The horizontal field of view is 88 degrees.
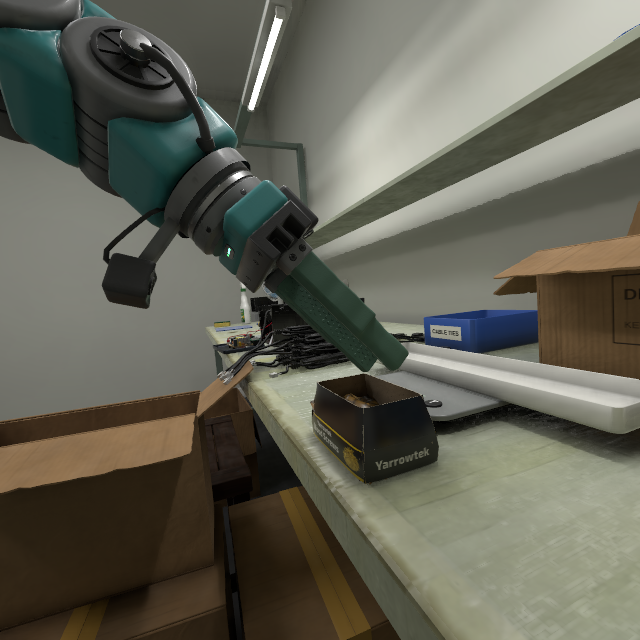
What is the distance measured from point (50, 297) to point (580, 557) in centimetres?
325.0

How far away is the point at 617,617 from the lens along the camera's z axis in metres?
0.133

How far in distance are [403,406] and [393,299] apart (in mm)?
1279

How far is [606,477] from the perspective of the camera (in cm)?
22.4

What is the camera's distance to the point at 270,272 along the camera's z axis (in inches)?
9.46

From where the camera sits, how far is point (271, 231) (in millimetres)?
198

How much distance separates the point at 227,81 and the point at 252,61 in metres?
1.699

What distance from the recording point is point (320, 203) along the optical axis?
2.146m

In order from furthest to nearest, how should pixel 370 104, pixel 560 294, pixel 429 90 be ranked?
pixel 370 104, pixel 429 90, pixel 560 294

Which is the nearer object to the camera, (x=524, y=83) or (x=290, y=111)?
(x=524, y=83)

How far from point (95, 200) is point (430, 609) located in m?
3.262

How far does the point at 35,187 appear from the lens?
2475 mm

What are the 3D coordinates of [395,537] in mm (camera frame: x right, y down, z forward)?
(43, 123, 186)

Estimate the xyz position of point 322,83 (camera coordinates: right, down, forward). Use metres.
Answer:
(0.015, -1.392, 1.937)

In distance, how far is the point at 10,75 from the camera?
0.573 ft

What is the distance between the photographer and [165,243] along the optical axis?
0.207 meters

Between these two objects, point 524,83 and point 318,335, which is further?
point 524,83

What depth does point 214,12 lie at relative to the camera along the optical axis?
2.050m

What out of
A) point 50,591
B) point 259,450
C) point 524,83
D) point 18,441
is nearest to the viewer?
point 50,591

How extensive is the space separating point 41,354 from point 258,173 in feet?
7.642

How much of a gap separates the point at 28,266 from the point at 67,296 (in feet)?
1.066

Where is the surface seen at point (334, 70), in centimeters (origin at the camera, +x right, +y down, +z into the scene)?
(7.9, -135.4, 178.5)

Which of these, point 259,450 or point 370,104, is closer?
point 370,104
